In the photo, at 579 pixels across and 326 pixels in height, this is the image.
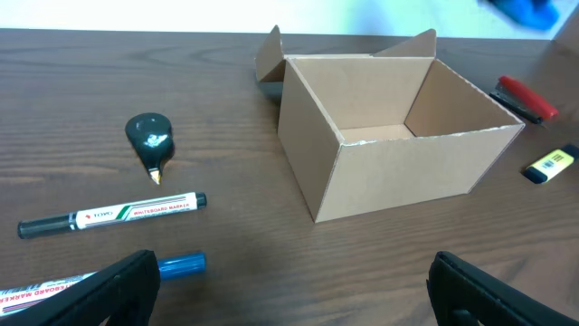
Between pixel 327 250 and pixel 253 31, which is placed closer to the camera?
pixel 327 250

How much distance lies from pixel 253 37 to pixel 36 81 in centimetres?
34.7

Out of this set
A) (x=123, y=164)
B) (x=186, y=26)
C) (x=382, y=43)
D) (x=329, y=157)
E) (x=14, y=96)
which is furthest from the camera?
(x=382, y=43)

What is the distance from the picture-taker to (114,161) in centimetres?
29.5

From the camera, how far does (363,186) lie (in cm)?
25.6

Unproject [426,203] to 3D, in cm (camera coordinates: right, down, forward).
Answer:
(14.6, 4.3, 31.6)

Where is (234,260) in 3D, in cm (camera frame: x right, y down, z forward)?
(-4.7, 7.9, 24.0)

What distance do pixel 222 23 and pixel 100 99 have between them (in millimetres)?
290

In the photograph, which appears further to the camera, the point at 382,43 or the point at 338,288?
the point at 382,43

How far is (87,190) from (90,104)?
0.142 m

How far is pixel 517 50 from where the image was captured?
74.1cm

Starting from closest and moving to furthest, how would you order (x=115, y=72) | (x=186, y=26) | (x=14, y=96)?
(x=14, y=96)
(x=115, y=72)
(x=186, y=26)

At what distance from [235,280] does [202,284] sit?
25 millimetres

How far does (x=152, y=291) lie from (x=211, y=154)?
23.9 centimetres

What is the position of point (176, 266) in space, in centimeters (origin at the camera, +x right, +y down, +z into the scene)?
(-8.5, 7.7, 21.7)

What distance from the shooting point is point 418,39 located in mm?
378

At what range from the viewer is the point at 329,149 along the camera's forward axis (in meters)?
0.226

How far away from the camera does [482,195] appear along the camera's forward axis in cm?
33.6

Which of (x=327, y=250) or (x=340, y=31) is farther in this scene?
(x=340, y=31)

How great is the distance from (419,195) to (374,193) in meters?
0.065

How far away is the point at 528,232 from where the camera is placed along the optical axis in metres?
0.305

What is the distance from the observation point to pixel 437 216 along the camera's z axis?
0.993 feet

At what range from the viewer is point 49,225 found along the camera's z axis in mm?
227
